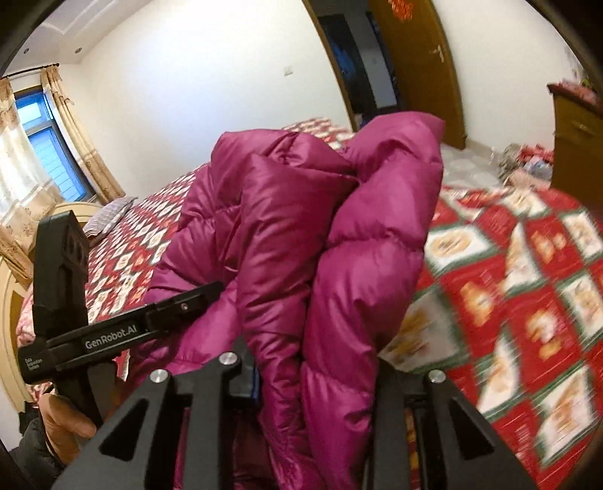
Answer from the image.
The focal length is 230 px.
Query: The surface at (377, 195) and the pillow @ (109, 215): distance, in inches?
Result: Just about 72.6 inches.
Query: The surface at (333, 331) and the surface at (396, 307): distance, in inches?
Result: Just about 0.8 inches.
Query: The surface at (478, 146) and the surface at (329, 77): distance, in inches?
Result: Just about 59.7 inches.
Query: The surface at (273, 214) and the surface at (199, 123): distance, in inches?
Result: Just about 92.1 inches.
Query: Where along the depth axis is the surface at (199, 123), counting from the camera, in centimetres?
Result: The depth is 182.4 centimetres.
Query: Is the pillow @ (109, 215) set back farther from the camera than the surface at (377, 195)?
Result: yes
